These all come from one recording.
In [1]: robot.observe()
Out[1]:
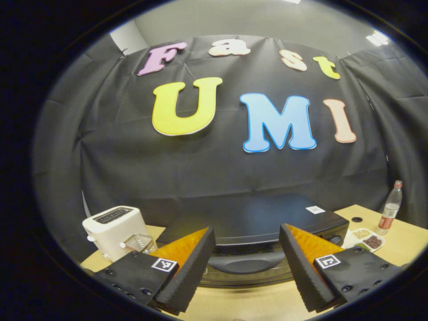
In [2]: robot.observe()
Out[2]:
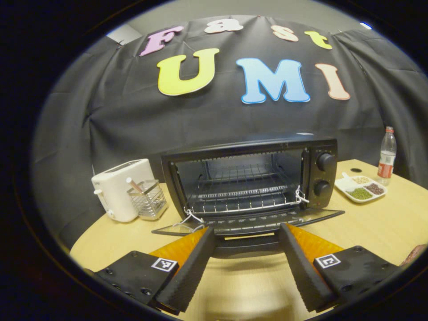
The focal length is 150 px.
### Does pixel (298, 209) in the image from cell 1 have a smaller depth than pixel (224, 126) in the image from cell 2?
yes

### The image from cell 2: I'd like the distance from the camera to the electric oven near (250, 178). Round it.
18in

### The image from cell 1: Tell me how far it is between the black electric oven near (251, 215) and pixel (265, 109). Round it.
21in

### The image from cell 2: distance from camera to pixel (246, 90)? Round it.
23in

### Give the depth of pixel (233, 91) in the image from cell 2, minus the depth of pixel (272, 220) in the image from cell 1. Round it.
14in

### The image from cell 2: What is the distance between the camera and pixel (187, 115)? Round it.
24in

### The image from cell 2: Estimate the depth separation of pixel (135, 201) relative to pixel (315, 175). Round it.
5in

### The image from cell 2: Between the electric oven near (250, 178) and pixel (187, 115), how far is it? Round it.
17in

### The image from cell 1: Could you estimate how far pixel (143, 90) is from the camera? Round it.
25in

